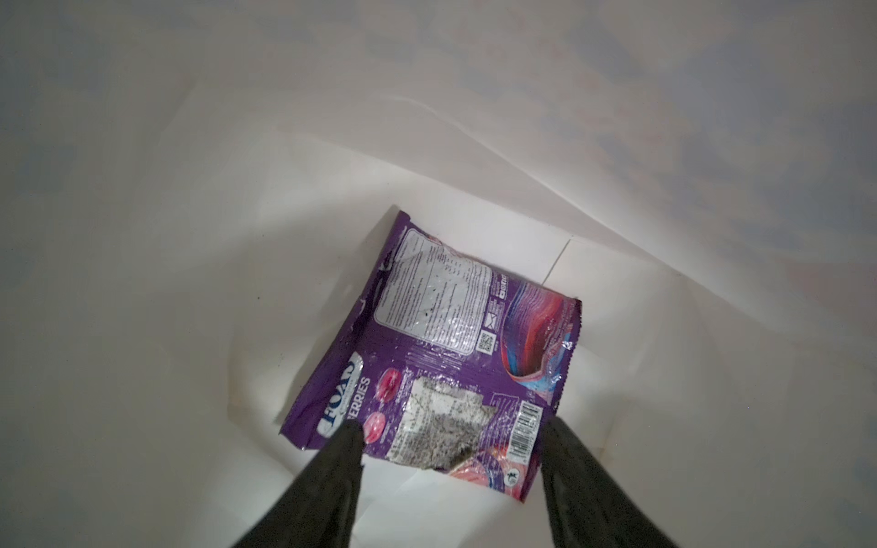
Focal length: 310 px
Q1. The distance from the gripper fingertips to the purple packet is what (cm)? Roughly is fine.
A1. 11 cm

